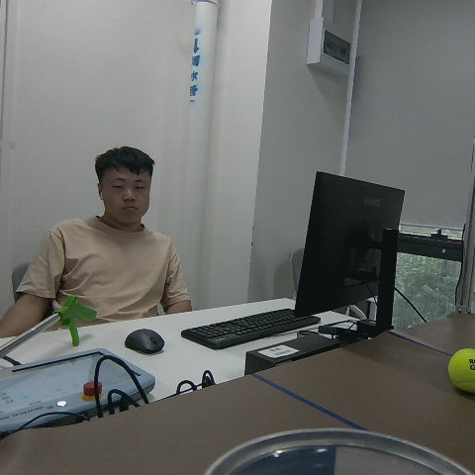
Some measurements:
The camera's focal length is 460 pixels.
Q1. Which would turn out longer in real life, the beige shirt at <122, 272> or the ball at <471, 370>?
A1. the beige shirt

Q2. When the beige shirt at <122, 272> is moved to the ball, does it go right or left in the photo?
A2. right

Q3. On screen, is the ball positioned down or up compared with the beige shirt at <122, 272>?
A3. down

